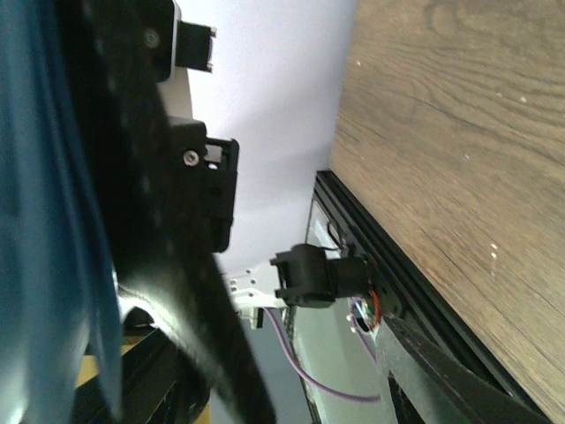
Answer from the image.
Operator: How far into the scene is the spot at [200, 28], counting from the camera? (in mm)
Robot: 179 mm
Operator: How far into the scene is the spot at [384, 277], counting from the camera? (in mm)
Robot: 491 mm
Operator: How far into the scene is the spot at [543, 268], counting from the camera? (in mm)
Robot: 271 mm
